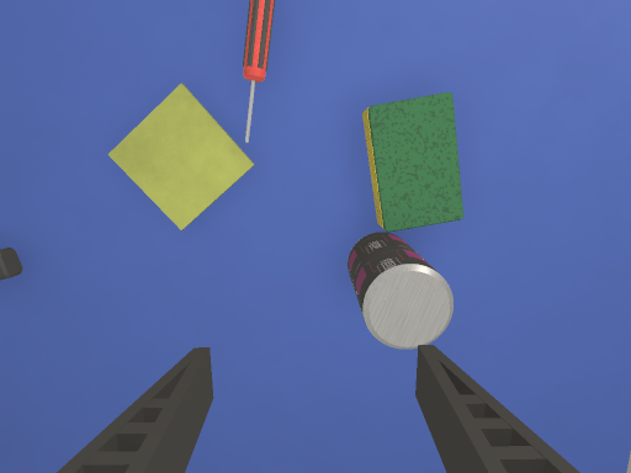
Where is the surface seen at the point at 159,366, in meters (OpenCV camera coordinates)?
(-0.167, 0.139, 0.418)

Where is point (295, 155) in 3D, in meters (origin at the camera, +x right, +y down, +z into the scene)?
(-0.020, -0.077, 0.374)

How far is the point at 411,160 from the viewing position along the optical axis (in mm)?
336

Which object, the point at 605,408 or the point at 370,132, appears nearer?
the point at 370,132

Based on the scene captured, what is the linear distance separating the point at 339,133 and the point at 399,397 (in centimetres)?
29.1

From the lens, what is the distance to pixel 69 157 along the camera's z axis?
37.0cm

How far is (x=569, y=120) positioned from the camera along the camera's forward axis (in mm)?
371

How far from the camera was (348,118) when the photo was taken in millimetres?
367

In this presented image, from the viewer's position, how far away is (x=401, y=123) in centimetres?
33.0

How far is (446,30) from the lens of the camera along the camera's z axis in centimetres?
35.2

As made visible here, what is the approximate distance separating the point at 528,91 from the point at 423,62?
0.339 ft

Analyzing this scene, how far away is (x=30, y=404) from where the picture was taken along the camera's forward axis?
425mm

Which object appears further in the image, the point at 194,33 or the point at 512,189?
the point at 512,189

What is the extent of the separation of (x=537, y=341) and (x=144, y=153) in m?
0.45

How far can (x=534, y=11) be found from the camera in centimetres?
35.0

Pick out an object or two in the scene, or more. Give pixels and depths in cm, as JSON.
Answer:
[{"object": "sponge", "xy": [414, 161], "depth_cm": 33.7}, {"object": "tile", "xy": [181, 158], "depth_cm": 36.5}, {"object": "screwdriver", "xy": [256, 47], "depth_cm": 33.4}, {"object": "can", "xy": [398, 292], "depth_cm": 27.5}]

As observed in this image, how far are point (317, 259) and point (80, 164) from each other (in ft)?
0.81

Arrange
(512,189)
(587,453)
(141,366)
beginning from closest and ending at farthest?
(512,189)
(141,366)
(587,453)
